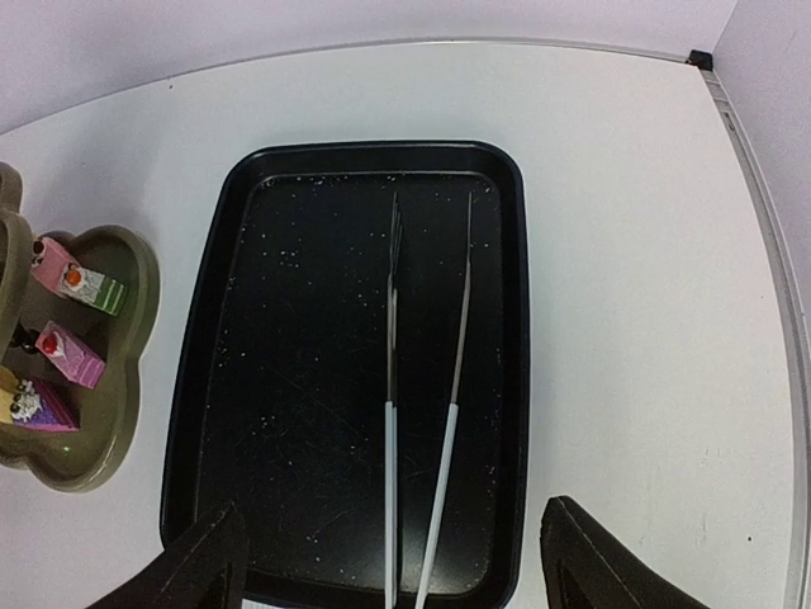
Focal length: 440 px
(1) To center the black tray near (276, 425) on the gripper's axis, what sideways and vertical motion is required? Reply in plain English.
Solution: In the gripper's own frame, pointing the fingers straight at the black tray near (276, 425) calls for a shift of 81 mm to the left and 115 mm down.
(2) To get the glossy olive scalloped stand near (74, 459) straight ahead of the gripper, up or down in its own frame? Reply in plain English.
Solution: To aim directly at the glossy olive scalloped stand near (74, 459), the end effector must shift, in its own frame, down.
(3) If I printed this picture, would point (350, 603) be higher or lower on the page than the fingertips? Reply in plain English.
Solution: Point (350, 603) is lower in the picture.
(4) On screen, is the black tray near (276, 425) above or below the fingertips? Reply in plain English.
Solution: The black tray near (276, 425) appears above the fingertips in the photo.
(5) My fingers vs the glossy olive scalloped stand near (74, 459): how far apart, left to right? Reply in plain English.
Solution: In the left-right direction, the glossy olive scalloped stand is displaced from the claw by 276 mm to the left.
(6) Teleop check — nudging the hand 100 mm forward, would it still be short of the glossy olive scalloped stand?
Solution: Yes
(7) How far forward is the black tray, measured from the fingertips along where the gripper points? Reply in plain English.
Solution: Moving straight along its axis, the tool tip reaches the level of the black tray after 161 mm.
